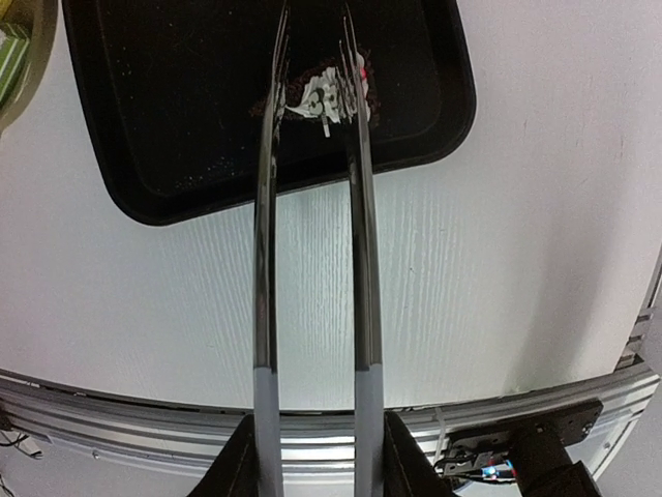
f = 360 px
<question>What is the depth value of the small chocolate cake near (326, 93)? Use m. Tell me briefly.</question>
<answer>It's 0.178 m away.</answer>
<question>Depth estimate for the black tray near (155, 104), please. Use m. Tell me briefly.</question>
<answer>Roughly 0.207 m.</answer>
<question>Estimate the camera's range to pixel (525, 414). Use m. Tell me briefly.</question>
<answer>0.311 m, roughly.</answer>
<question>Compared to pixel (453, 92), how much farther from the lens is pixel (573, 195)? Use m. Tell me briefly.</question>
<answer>It's 0.037 m farther away.</answer>
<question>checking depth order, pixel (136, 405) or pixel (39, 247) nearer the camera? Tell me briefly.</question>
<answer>pixel (39, 247)</answer>
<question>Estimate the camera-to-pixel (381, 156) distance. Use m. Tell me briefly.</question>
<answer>Roughly 0.219 m from the viewpoint.</answer>
